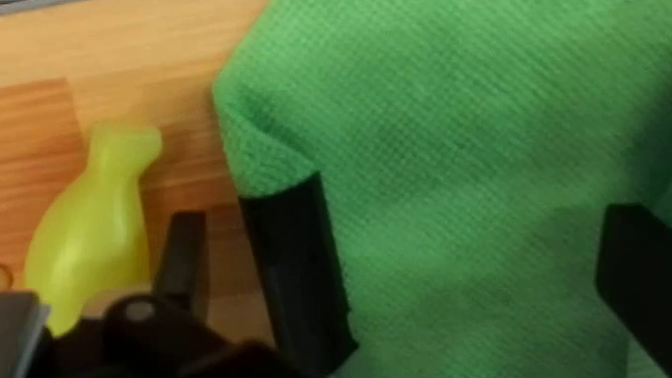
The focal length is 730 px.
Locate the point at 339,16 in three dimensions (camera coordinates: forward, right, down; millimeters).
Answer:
(161, 1, -39)

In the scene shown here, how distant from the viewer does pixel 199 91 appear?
6.62 inches

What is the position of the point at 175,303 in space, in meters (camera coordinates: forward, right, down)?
(0.120, -0.027, 0.019)

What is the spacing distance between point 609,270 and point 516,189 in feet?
0.087

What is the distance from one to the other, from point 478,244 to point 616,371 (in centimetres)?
4.8

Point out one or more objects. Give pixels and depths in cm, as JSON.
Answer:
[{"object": "yellow toy", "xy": [98, 224], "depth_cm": 15.6}, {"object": "cloth", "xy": [493, 73], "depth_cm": 16.5}]

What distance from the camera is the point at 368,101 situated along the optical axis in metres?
0.167

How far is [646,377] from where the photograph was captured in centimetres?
17.8

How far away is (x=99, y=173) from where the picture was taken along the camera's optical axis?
15.6cm

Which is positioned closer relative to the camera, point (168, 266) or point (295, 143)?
point (168, 266)

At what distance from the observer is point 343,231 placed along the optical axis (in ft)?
0.575

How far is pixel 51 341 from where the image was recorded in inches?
4.36

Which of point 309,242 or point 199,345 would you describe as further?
point 309,242

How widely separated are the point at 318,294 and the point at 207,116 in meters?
0.049

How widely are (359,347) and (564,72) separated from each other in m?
0.083

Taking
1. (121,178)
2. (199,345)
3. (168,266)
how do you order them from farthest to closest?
(121,178), (168,266), (199,345)

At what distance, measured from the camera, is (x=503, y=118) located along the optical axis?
0.554ft

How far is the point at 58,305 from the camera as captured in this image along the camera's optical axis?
15.7 centimetres
